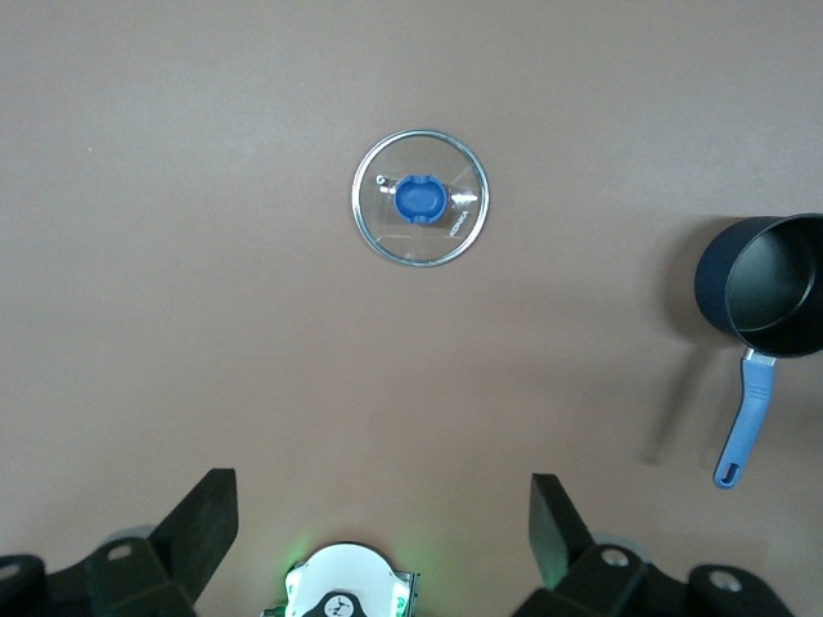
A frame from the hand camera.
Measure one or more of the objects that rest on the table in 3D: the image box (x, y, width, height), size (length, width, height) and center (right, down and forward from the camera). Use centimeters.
glass pot lid: [352, 130, 137, 137]; [16.8, 16.7, 6.2]; [1.1, -13.4, 61.0] cm

